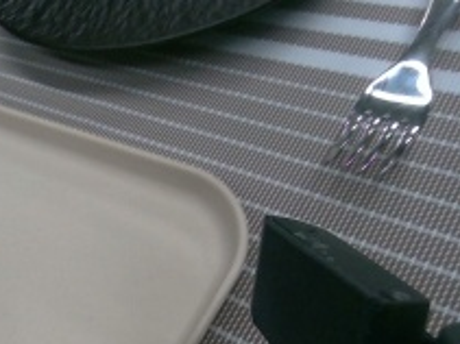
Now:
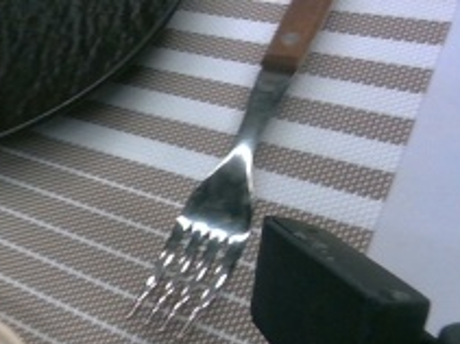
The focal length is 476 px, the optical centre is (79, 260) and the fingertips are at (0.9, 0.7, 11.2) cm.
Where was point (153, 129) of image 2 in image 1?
[325, 42]
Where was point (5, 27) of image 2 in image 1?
out of view
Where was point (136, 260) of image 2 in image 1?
[314, 138]
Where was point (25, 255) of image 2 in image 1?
[205, 137]
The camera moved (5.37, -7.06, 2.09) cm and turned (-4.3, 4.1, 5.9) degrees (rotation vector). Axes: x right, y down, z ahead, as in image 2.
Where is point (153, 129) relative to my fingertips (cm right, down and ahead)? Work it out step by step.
Match in image 1: (325, 42)
Lens distortion: small
Without the rotation = (325, 42) rotated by (4.3, -4.1, -5.9) degrees = (267, -18)
Shift in y = -18 - 129 = -147 px
Pixels from centre = -18 - 260 = -278 px
Depth = (focal length * move down - pixels from centre * move ahead) / shift = (476 * (-7.06) - (-278) * 2.09) / (-147) = (-3360.56 - (-581.02)) / (-147) = -2779.54 / (-147) = 18.9 cm
Right of the camera = (x - centre x) * depth / focal length = (153 - 79) * 18.9 / 476 = 2.9 cm
Down from the camera = (y - centre y) * depth / focal length = (129 - 260) * 18.9 / 476 = -5.2 cm
From the fingertips = (right, down, depth) - fingertips = (2.9, -5.2, 18.9) - (0.9, 0.7, 11.2) = (2.0, -5.9, 7.7) cm
Between the fingers? no
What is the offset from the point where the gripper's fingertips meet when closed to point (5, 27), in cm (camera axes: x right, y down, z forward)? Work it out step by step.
Match in image 1: out of view, so can't triangulate
Estimated depth ≈ 21.9 cm
Right of the camera ≈ -3.4 cm
Down from the camera ≈ -10.9 cm
From the fingertips = (right, down, depth) - fingertips = (-3.4, -10.9, 21.9) - (0.9, 0.7, 11.2) = (-4.3, -11.6, 10.7) cm
Between the fingers? no
